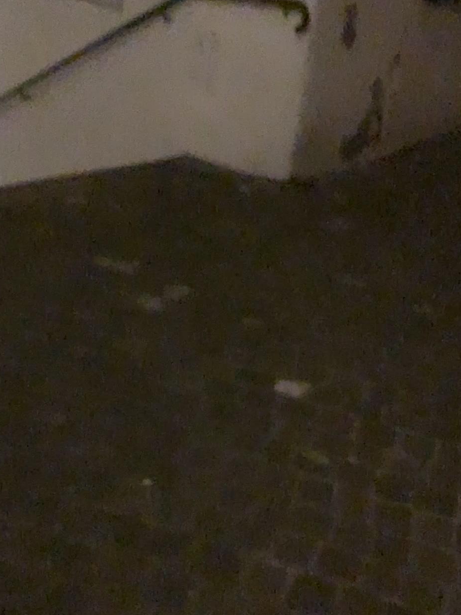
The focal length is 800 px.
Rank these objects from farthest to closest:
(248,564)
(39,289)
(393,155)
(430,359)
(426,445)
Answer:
(393,155), (39,289), (430,359), (426,445), (248,564)

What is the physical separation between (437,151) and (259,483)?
3449 mm

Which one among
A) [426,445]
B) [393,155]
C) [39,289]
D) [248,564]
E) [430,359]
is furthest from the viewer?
[393,155]

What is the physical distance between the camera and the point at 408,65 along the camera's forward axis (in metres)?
4.67

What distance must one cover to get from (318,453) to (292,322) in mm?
702

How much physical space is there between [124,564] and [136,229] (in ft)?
6.27

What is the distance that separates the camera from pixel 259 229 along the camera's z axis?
349 cm

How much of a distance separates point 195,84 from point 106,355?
2352 millimetres

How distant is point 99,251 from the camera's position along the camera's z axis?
3145 millimetres

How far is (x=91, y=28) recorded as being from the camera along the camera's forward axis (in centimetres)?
487

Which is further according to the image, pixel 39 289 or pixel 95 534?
pixel 39 289

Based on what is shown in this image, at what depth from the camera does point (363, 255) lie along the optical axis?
3.34 m

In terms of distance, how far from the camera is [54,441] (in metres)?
2.05

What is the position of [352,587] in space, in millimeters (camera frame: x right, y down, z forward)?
(257, 591, 1717)

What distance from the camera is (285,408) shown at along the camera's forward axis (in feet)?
7.48

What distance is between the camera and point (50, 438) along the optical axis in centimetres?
206

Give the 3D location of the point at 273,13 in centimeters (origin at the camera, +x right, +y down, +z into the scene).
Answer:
(21, -142, 385)

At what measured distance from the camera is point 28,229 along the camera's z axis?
10.8ft

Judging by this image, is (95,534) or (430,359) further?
(430,359)

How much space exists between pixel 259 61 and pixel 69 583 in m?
3.01

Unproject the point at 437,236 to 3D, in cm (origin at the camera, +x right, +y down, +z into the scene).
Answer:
(93, -32, 363)

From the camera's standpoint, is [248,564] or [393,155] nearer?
[248,564]

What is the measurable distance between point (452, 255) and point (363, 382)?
1.23 m
